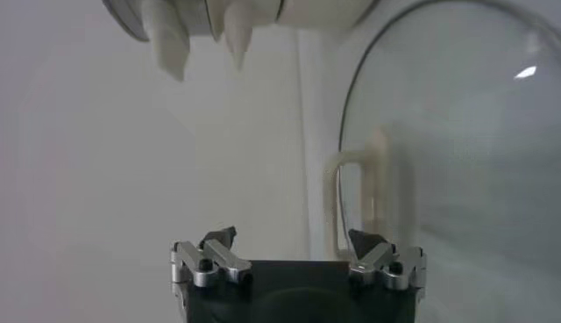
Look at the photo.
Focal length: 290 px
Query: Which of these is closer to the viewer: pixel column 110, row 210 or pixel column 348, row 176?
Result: pixel column 348, row 176
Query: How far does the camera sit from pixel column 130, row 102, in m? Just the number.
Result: 0.517
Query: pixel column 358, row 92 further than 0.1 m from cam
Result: Yes.
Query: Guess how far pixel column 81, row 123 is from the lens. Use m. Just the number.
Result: 0.507
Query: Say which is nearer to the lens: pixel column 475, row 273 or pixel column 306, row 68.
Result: pixel column 475, row 273
